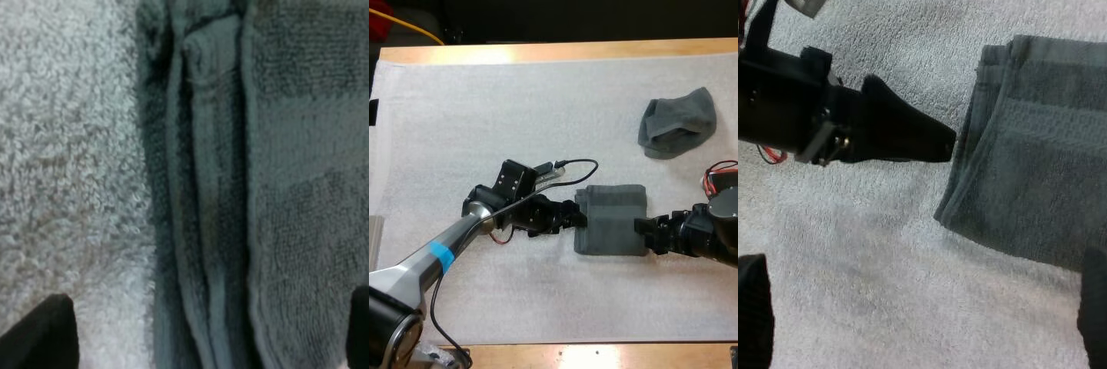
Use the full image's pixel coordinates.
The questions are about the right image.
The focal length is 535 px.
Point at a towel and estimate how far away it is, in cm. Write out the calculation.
Pixel: (1063, 175)
Edge pixels: (1049, 263), (1061, 38)
Apparent size = √((1061 - 1049)² + (263 - 38)²) = 225 px
Real size ≈ 16.8 cm
Distance = focal length × real size / apparent size = 535 × 16.8 / 225 = 39.9 cm
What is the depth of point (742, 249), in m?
0.504
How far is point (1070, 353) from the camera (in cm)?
35.2
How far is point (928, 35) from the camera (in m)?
0.466
